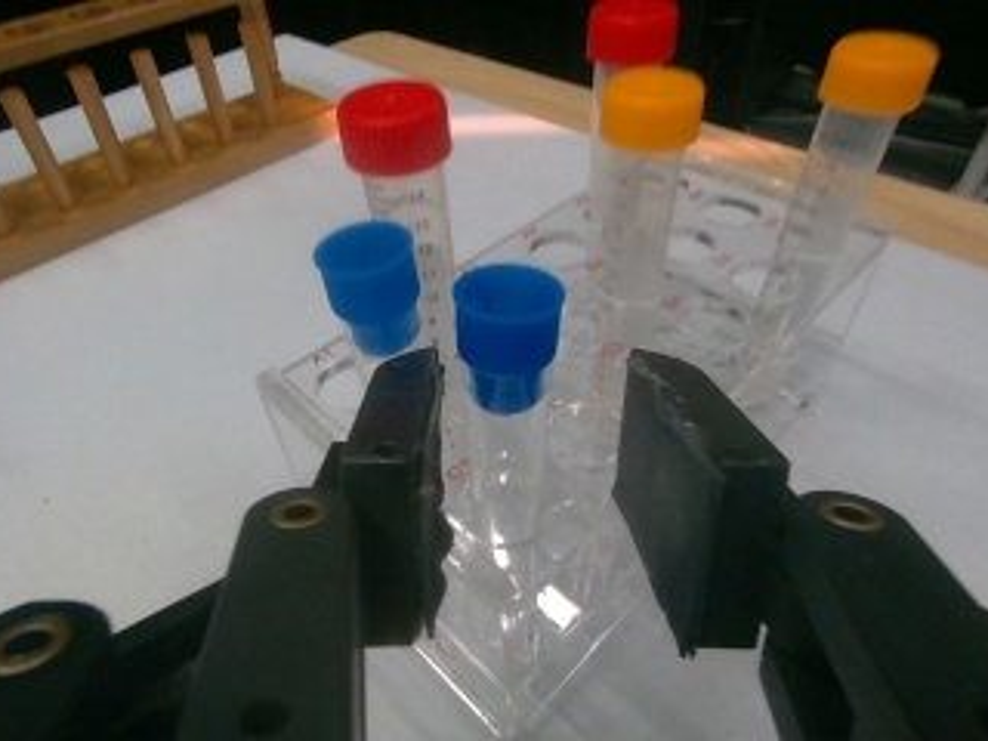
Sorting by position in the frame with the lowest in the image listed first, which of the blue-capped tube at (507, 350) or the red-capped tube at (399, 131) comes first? The blue-capped tube.
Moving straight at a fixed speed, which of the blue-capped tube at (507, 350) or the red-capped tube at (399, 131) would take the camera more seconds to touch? The red-capped tube.
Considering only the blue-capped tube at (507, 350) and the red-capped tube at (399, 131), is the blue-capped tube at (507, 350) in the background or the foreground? The foreground.
